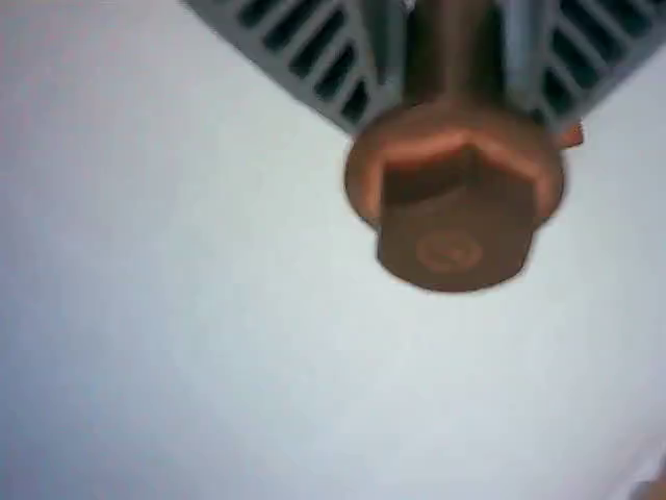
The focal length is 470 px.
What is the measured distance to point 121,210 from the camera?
0.25 meters

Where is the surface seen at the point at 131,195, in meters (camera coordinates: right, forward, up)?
(-0.105, 0.247, 0.028)

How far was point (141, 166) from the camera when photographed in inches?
9.75

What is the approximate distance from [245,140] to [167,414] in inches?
6.13

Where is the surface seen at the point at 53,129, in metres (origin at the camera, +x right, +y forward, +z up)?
(-0.140, 0.236, 0.060)

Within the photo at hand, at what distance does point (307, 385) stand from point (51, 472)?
0.14 m

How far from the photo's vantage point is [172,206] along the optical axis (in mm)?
253

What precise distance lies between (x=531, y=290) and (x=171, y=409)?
0.23 metres

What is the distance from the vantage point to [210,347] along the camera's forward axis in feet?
0.86

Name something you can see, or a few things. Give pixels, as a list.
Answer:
- copper bolt (455, 198)

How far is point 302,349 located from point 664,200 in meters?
0.27

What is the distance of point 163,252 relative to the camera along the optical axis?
253 mm

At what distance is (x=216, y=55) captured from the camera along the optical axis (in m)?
0.26

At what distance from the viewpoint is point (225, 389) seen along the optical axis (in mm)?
264

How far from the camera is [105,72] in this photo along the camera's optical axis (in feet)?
0.79
